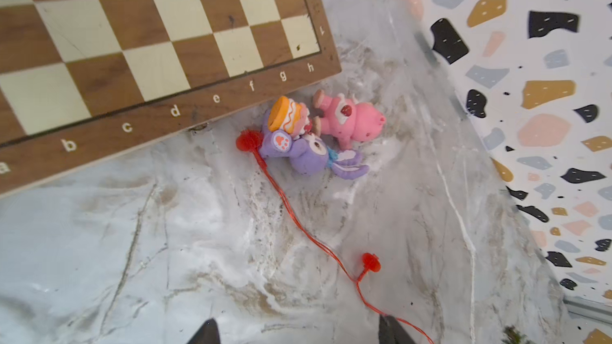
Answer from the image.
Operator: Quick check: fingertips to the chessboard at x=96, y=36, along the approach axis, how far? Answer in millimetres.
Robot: 92
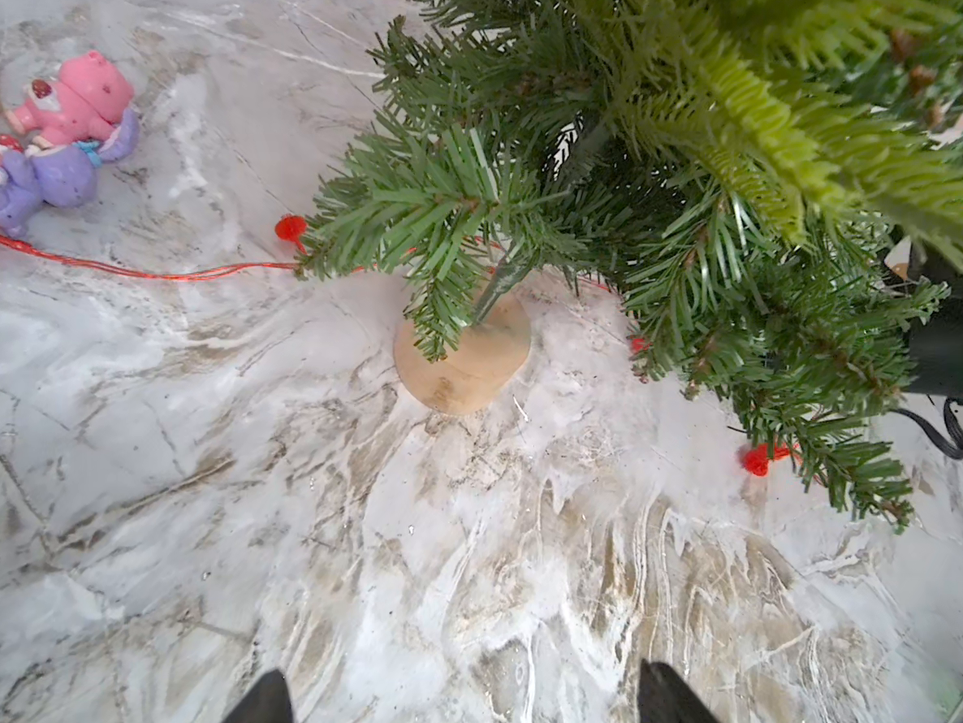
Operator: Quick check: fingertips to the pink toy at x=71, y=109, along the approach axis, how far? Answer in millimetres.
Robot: 276
